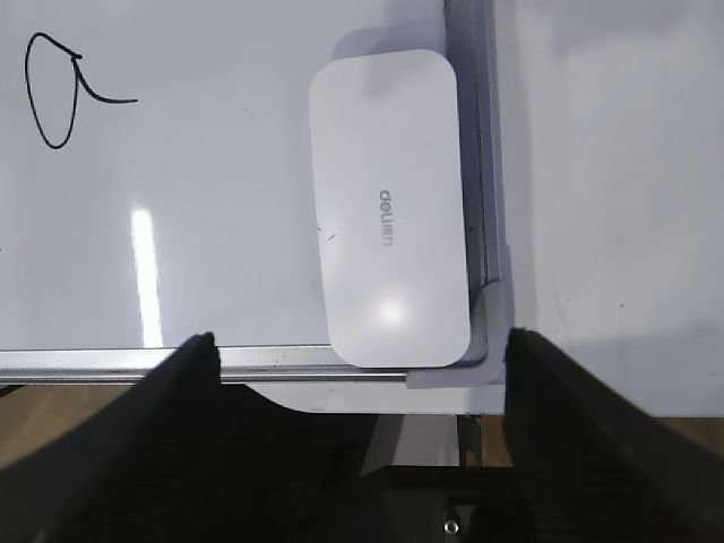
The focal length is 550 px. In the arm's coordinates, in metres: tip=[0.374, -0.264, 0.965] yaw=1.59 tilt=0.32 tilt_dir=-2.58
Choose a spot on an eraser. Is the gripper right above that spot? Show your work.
Eraser: at (389, 205)
Going straight down, the gripper lands at: (397, 273)
Error right in the image ≈ -0.003 m
Error up in the image ≈ 0.027 m
Image right, in the arm's axes = (cos(yaw), sin(yaw)) = (cos(1.59), sin(1.59)) = (-0.019, 1.000)
Image up, in the arm's axes = (-sin(yaw), cos(yaw)) = (-1.000, -0.019)
Move = error right × image right + error up × image up = -0.003 × (-0.019, 1.000) + 0.027 × (-1.000, -0.019) = (-0.027, -0.004) m
Goal = tip + move = (0.374, -0.264) + (-0.027, -0.004) = (0.347, -0.268) m
Length of the move = √((-0.027)² + (-0.004)²) = 0.027 m
Lined up (within 0.02 m)? 0.027 ≥ 0.02, so no
